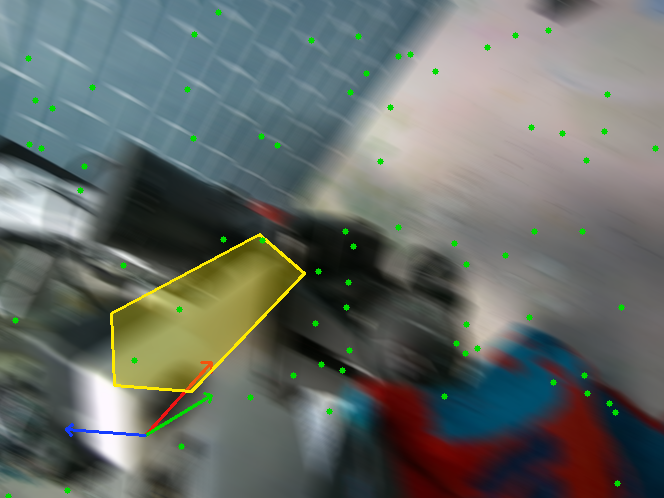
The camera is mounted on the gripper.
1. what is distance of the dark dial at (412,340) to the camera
10.4 centimetres
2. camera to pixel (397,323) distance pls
10.7 centimetres
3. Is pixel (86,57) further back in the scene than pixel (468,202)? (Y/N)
Y
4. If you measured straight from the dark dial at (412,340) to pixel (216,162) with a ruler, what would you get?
64.1 centimetres
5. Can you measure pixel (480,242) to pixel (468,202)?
5.7 centimetres
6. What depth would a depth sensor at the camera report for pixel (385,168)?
50.1 centimetres
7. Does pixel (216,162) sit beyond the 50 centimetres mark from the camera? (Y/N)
Y
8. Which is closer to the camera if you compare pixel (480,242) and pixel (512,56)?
pixel (480,242)
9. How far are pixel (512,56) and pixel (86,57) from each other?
65.1 centimetres
